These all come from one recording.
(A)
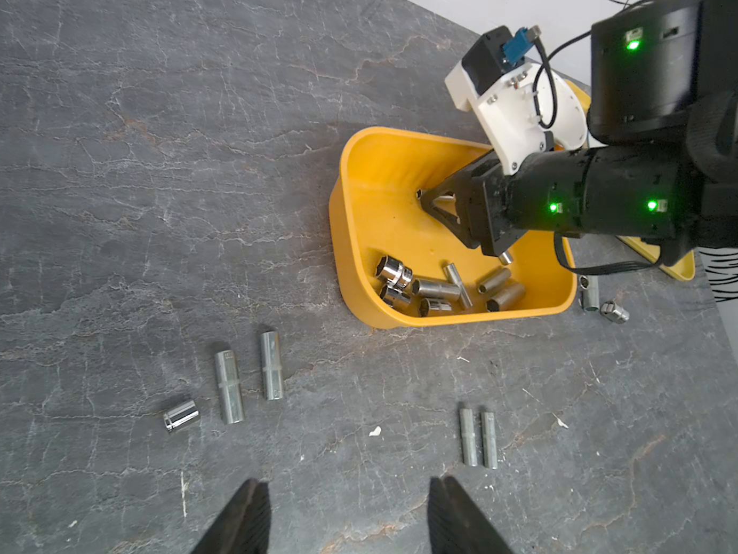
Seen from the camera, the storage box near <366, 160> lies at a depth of 33.1 cm.
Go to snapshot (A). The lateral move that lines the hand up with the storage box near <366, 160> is 1.8 cm right.
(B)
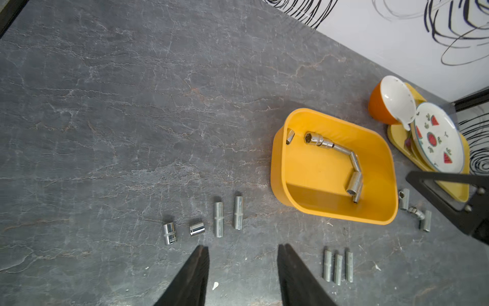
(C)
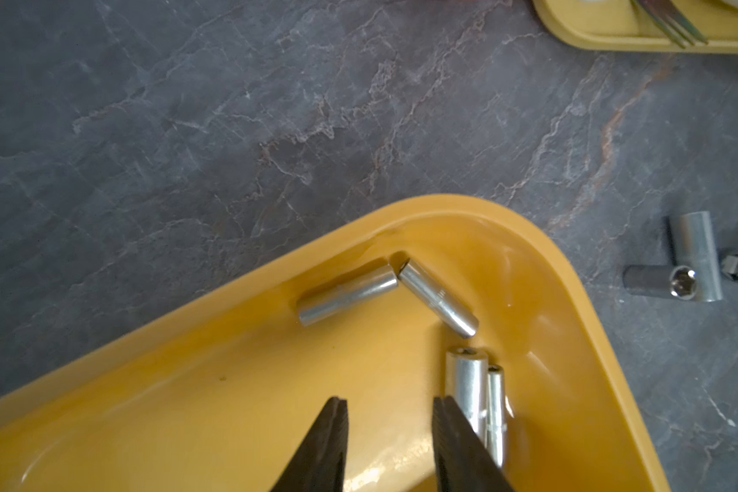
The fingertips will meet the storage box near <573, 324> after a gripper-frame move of 6.1 cm right, 2.3 cm up and 1.2 cm forward.
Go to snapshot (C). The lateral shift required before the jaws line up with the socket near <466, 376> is 3.6 cm right.
